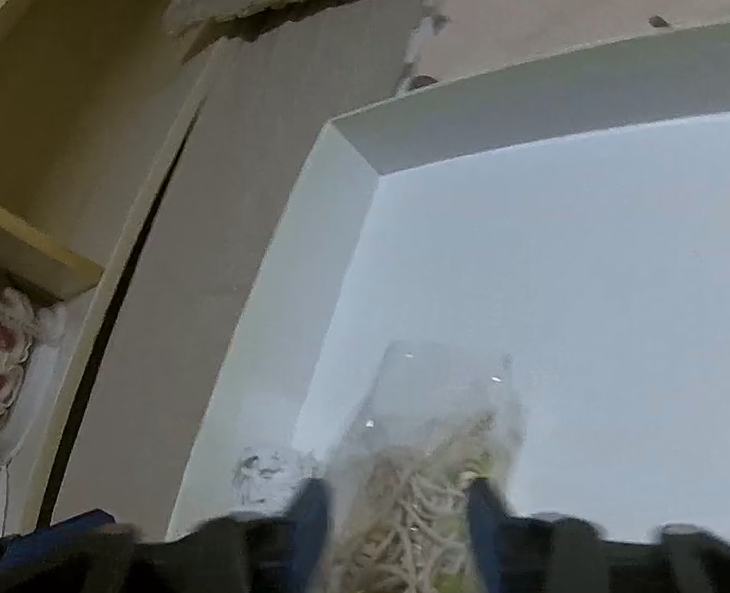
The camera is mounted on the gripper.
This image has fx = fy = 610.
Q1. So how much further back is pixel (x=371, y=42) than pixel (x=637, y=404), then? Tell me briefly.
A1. With pixel (x=637, y=404) set to zero depth, pixel (x=371, y=42) sits at 12.6 in.

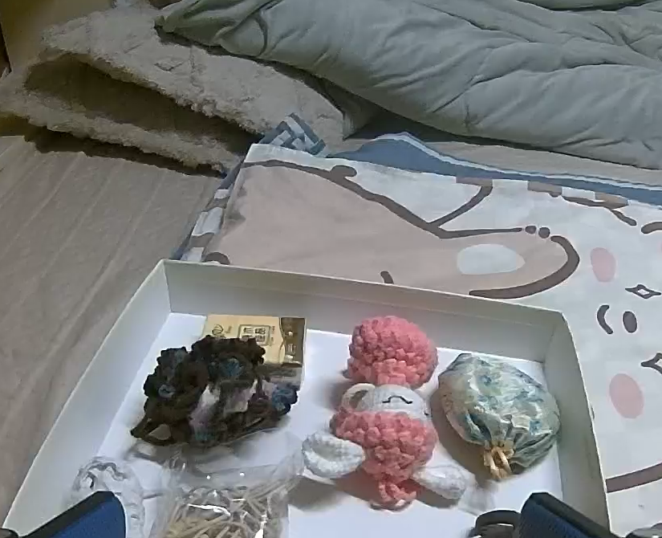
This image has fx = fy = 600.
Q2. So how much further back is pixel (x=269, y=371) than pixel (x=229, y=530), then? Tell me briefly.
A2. With pixel (x=229, y=530) set to zero depth, pixel (x=269, y=371) sits at 4.4 in.

